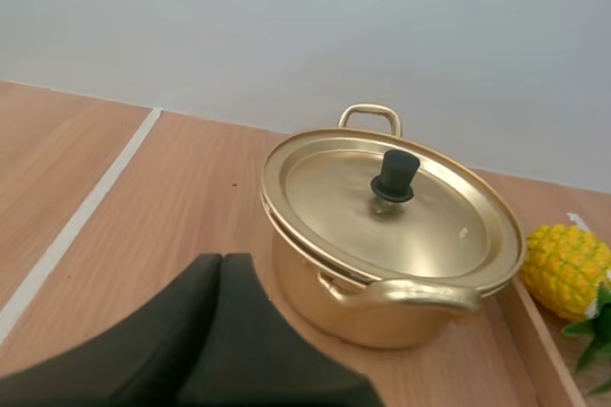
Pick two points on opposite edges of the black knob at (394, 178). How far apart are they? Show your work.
True span ~ 3.2 cm
Edge pixels: (388, 199), (404, 151)
Apparent span = sqrt((404 - 388)**2 + (199 - 151)**2) = 51 px
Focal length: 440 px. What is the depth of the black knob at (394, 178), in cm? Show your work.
Distance = focal length * true span / apparent span = 440 * 3.2 / 51 = 27.6 cm
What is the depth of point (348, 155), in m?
0.335
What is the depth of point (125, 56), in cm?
46.6
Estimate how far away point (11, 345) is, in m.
0.234
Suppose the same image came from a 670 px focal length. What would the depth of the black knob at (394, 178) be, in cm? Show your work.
Distance = focal length * true span / apparent span = 670 * 3.2 / 51 = 42.0 cm
